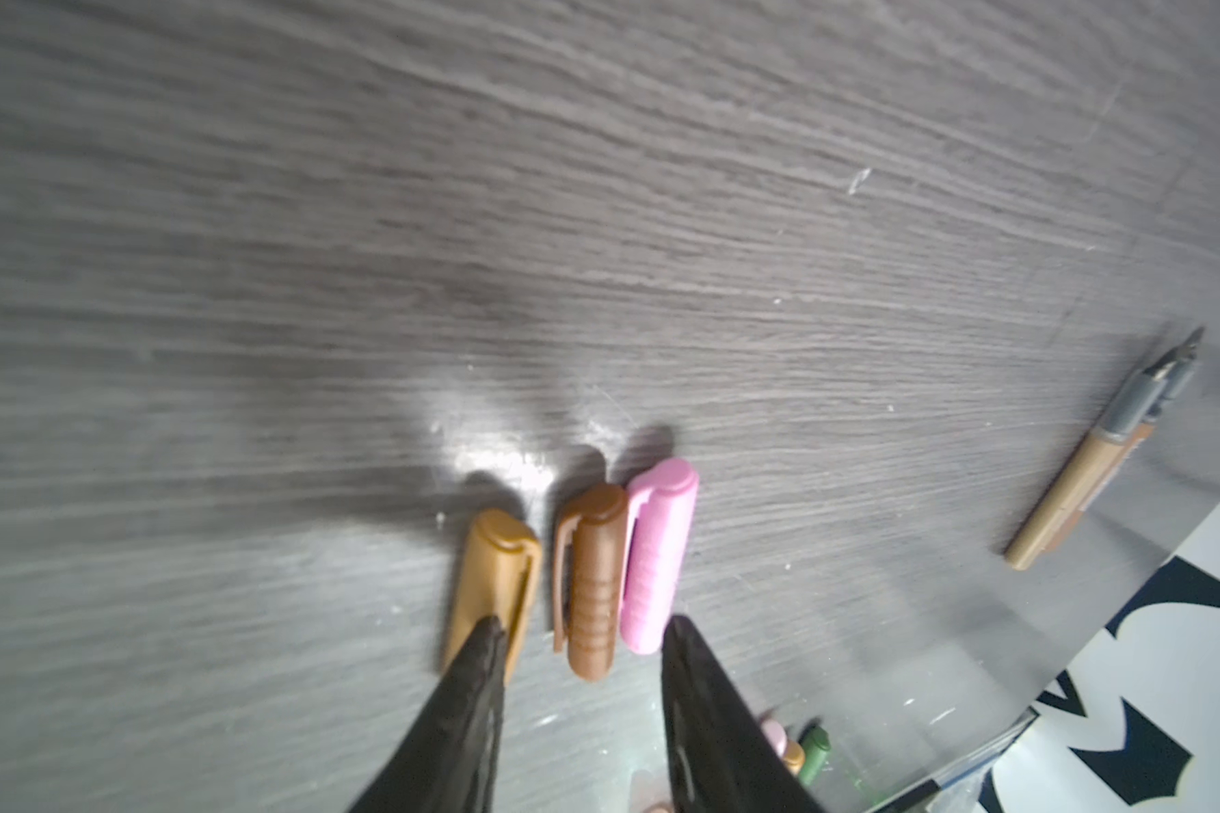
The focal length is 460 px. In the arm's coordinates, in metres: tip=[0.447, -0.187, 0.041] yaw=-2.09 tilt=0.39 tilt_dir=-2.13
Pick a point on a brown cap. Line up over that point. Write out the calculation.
Brown cap: at (593, 517)
Where the gripper would land: (544, 572)
Gap right in the image: about 0.010 m
Gap up in the image: about 0.016 m
Image right, in the arm's axes = (cos(yaw), sin(yaw)) = (cos(-2.09), sin(-2.09)) = (-0.496, -0.868)
Image up, in the arm's axes = (-sin(yaw), cos(yaw)) = (0.868, -0.496)
Move = gap right * image right + gap up * image up = 0.010 * (-0.496, -0.868) + 0.016 * (0.868, -0.496) = (0.009, -0.017) m
Goal = tip + move = (0.447, -0.187) + (0.009, -0.017) = (0.456, -0.204) m
Length of the move = sqrt(0.009^2 + (-0.017)^2) = 0.019 m
Lined up before the move (within 0.02 m)? 0.019 < 0.02, so yes
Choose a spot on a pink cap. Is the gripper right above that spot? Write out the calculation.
Pink cap: at (661, 492)
Where the gripper would land: (544, 572)
Gap right in the image: about 0.028 m
Gap up in the image: about 0.018 m
Image right, in the arm's axes = (cos(yaw), sin(yaw)) = (cos(-2.09), sin(-2.09)) = (-0.496, -0.868)
Image up, in the arm's axes = (-sin(yaw), cos(yaw)) = (0.868, -0.496)
Move = gap right * image right + gap up * image up = 0.028 * (-0.496, -0.868) + 0.018 * (0.868, -0.496) = (0.002, -0.033) m
Goal = tip + move = (0.447, -0.187) + (0.002, -0.033) = (0.449, -0.220) m
Length of the move = sqrt(0.002^2 + (-0.033)^2) = 0.033 m
Lined up (within 0.02 m)? 0.033 >= 0.02, so no
